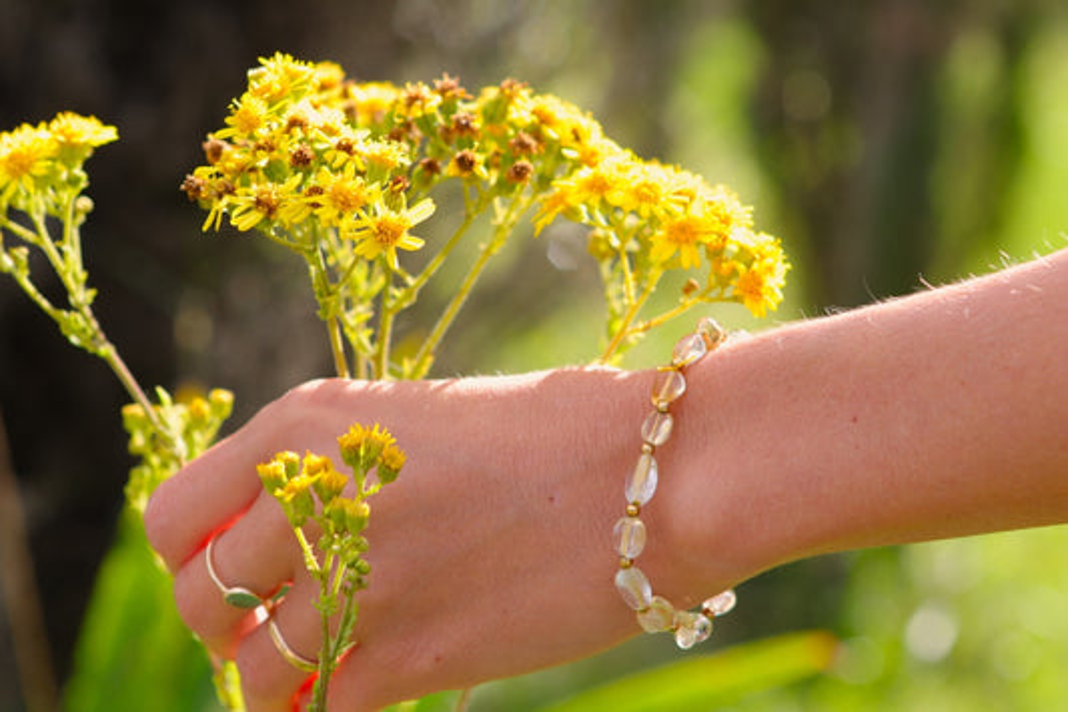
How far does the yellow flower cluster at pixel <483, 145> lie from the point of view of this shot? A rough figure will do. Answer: 35 centimetres
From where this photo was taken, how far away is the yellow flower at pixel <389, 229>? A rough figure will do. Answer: 31 centimetres
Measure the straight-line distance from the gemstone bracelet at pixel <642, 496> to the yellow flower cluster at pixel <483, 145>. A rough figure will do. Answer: 9 centimetres
